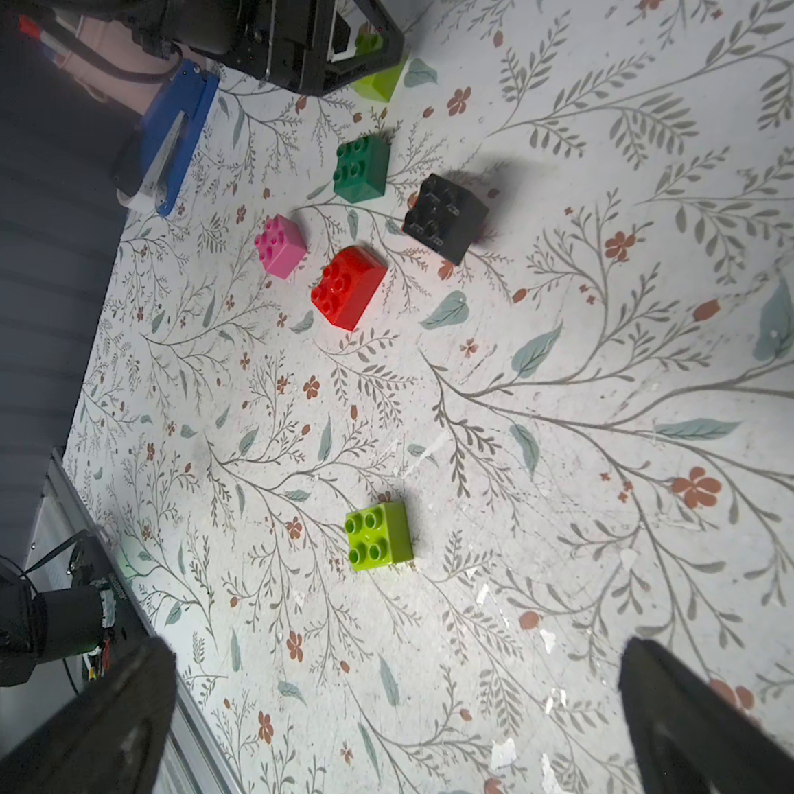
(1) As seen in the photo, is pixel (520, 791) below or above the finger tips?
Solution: below
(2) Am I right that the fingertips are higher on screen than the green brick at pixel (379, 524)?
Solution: no
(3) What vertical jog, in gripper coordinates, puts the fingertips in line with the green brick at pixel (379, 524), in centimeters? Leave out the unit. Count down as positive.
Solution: 8.7
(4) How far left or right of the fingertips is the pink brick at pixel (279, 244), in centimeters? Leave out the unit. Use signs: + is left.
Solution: 9.9
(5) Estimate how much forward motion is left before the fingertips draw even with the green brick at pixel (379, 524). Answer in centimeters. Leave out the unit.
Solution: 14.4
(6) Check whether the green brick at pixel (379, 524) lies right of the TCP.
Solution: no
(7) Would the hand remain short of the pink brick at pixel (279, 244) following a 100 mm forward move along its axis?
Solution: yes
